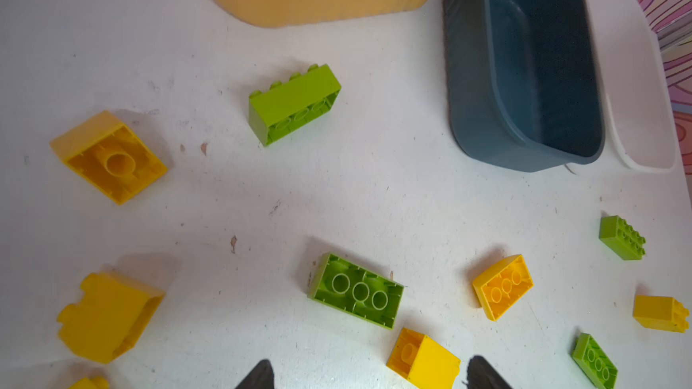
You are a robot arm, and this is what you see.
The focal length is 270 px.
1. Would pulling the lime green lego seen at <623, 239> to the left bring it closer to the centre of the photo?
Yes
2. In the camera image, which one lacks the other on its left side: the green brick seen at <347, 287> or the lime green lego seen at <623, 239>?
The green brick
